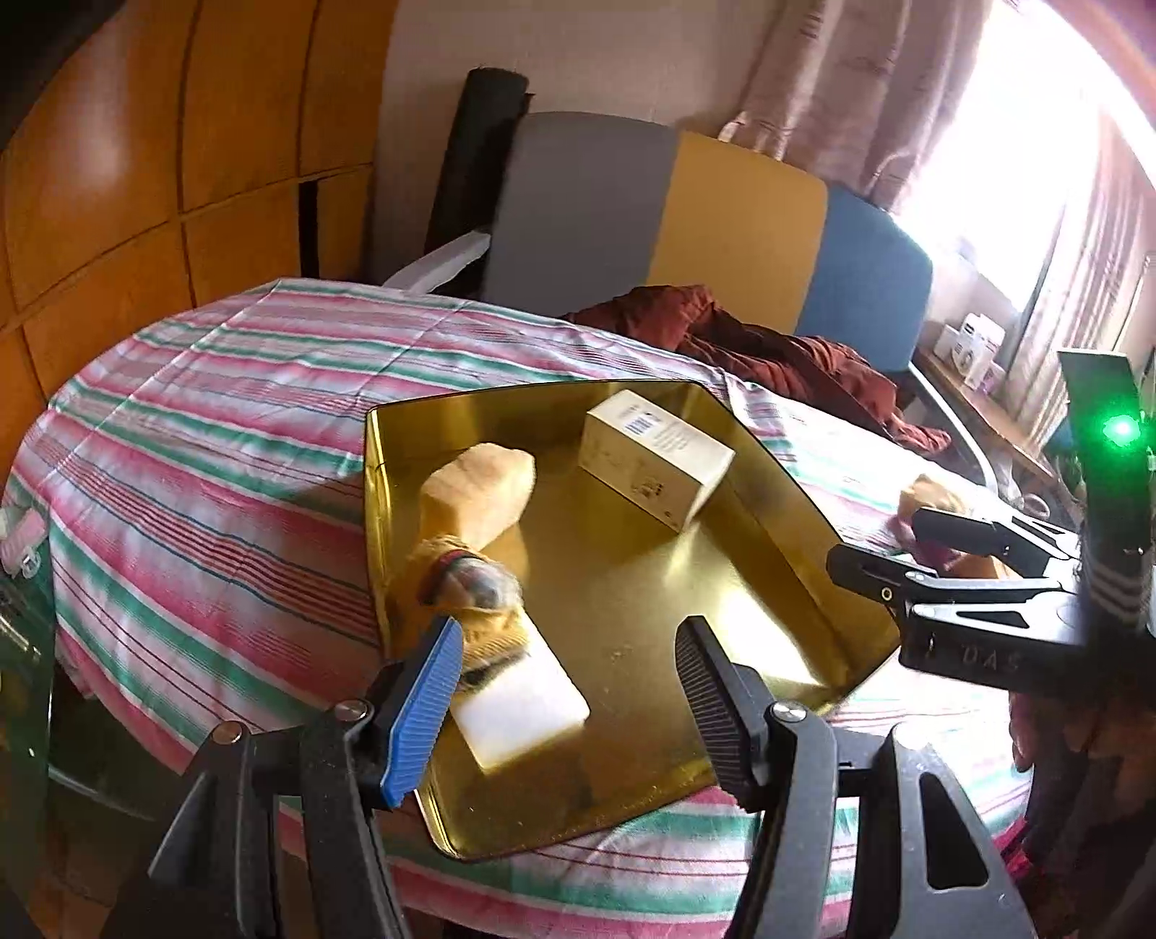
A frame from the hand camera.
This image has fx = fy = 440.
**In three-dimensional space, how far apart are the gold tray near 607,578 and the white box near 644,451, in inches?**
approx. 3.5 inches

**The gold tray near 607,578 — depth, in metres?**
approx. 0.276 metres

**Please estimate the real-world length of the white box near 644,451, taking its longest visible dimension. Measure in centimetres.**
approx. 10.2 centimetres

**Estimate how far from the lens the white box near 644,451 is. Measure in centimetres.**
approx. 29.4 centimetres

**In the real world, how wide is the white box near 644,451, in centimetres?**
approx. 7.0 centimetres

